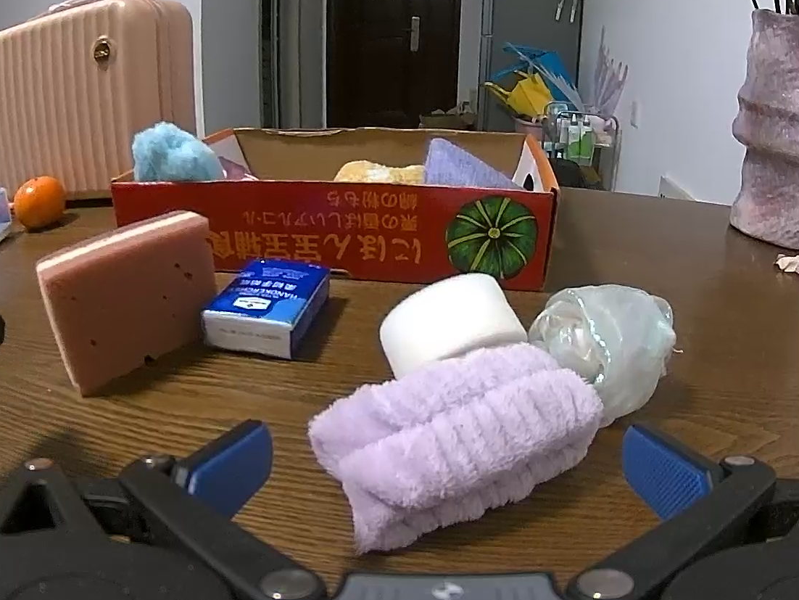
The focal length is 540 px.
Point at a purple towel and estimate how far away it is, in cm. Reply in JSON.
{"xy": [433, 448], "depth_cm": 16.8}
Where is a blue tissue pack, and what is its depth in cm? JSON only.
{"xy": [265, 313], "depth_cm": 26.8}
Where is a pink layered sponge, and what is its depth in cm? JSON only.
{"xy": [127, 294], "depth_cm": 24.2}
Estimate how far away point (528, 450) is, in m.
0.174
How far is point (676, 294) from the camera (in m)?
0.368
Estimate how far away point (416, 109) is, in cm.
463.5
